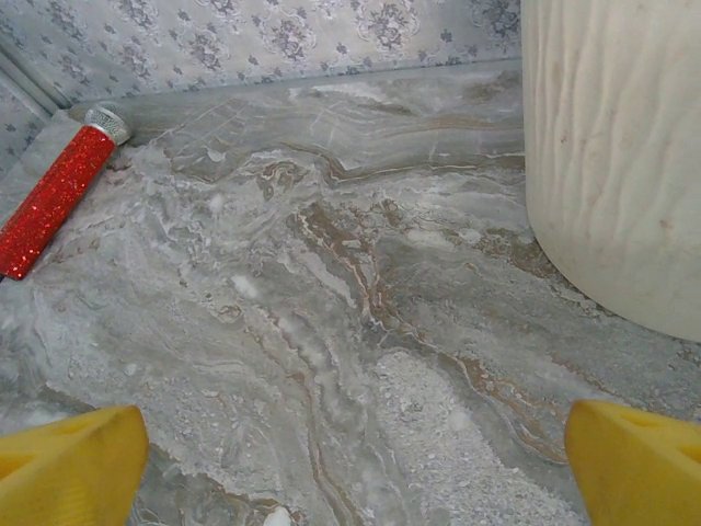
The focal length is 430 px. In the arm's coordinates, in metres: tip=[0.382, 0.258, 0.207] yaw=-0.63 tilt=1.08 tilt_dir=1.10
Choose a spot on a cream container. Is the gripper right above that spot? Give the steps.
Cream container: at (613, 153)
Where the gripper would land: (453, 505)
Error right in the image: about 0.095 m
Error up in the image: about 0.107 m
Image right, in the arm's axes = (cos(yaw), sin(yaw)) = (cos(-0.63), sin(-0.63)) = (0.808, -0.589)
Image up, in the arm's axes = (-sin(yaw), cos(yaw)) = (0.589, 0.808)
Move = error right * image right + error up * image up = 0.095 * (0.808, -0.589) + 0.107 * (0.589, 0.808) = (0.140, 0.031) m
Target = tip + move = (0.382, 0.258) + (0.140, 0.031) = (0.522, 0.289) m
Distance to move = sqrt(0.140^2 + 0.031^2) = 0.143 m
Lined up (within 0.02 m)? 0.143 >= 0.02, so no
